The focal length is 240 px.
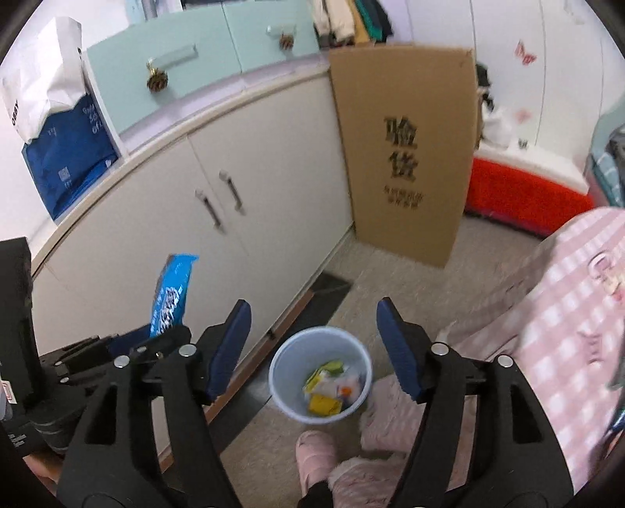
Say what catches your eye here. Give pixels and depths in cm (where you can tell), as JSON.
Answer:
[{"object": "pink checked cloth", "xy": [566, 312]}, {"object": "wrapper", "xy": [171, 293], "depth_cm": 15.7}, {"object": "cream cabinet", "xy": [243, 204], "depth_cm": 57.5}, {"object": "bin", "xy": [287, 352], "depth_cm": 58.5}]

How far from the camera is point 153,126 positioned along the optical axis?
0.416m

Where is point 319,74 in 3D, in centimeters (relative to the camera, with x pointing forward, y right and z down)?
(63.0, 1.7, -51.9)

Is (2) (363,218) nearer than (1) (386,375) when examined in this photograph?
No

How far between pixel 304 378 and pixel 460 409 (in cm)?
75.9

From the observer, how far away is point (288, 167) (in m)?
0.665

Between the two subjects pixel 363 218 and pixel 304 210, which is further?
pixel 363 218

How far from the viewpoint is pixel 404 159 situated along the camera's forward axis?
0.716 m

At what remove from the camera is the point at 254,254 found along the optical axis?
66.1 centimetres

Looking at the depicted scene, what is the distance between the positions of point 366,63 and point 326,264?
0.813 meters

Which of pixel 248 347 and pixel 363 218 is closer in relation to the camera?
pixel 248 347

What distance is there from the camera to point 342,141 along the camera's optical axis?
83.5 cm

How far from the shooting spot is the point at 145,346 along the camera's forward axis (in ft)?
0.382

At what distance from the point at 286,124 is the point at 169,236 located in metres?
0.416

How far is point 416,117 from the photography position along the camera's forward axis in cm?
58.9

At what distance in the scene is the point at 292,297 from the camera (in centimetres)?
88.4

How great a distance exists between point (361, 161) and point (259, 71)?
470mm

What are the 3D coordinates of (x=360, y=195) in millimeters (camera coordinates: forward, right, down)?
(939, 187, -177)
